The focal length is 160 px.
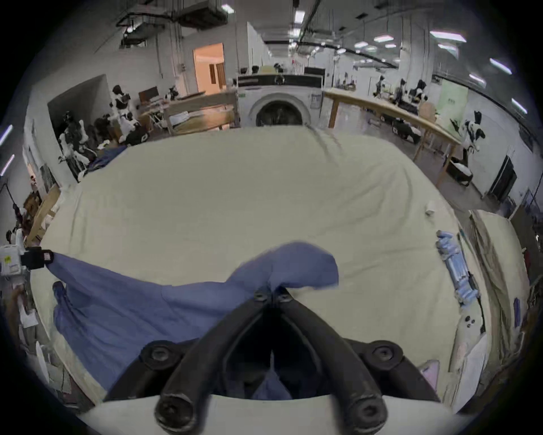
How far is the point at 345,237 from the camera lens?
0.916 ft

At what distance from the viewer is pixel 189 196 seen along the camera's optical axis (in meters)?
0.362

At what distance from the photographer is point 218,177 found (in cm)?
41.1

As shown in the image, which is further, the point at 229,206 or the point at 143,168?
the point at 143,168

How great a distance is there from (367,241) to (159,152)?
2.806 feet

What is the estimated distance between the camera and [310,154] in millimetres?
488

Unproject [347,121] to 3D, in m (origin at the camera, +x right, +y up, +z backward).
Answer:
(1.767, 2.220, -3.033)

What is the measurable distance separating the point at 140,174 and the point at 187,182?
0.950ft

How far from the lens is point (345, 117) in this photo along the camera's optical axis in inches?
130.19

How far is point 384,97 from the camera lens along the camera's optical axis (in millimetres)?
3625

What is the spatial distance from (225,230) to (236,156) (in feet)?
0.969

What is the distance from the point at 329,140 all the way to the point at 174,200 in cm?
58.0

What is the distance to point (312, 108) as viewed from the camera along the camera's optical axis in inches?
37.46

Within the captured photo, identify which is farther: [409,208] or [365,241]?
[409,208]

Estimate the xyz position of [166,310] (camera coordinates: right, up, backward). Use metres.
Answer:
(-0.119, -0.105, -0.137)

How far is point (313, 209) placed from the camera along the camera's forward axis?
32.5 cm

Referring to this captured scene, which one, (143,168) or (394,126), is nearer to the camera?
(143,168)

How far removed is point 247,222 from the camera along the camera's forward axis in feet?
1.007

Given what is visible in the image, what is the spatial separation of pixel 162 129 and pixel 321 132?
419.6 centimetres

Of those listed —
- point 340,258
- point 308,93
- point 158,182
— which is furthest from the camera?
point 308,93

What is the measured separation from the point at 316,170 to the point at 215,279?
36.9 centimetres

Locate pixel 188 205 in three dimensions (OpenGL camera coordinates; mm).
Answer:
(-192, 28, -341)

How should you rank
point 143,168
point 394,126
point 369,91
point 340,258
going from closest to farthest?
point 340,258 < point 143,168 < point 394,126 < point 369,91
